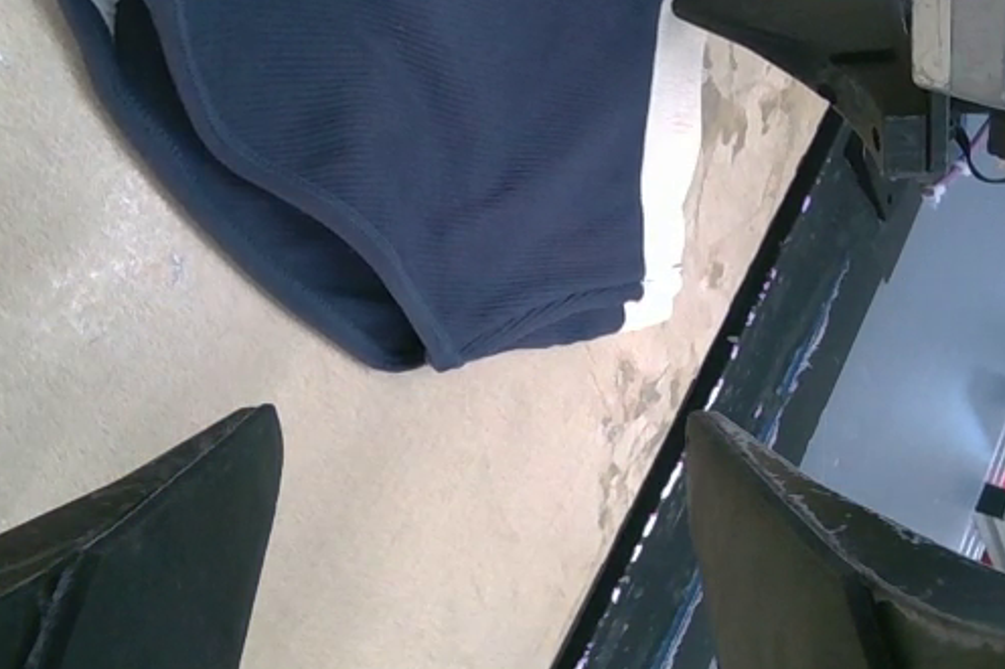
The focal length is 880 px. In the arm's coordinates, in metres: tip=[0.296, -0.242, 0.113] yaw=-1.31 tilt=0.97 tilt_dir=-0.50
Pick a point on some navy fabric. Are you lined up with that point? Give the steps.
Navy fabric: pixel (371, 59)
Spot straight below the gripper: (201, 320)
Offset right in the image ≈ 0.046 m
Offset up in the image ≈ 0.065 m
Image right, in the arm's axes = (cos(yaw), sin(yaw)) = (cos(-1.31), sin(-1.31)) = (0.258, -0.966)
Image up, in the arm's axes = (-sin(yaw), cos(yaw)) = (0.966, 0.258)
Move = offset right · image right + offset up · image up = 0.046 · (0.258, -0.966) + 0.065 · (0.966, 0.258) = (0.075, -0.028) m
Target = tip + move = (0.296, -0.242) + (0.075, -0.028) = (0.371, -0.270) m
Length of the move = √(0.075² + (-0.028)²) = 0.080 m
Lined up (within 0.02 m)? 0.080 ≥ 0.02, so no
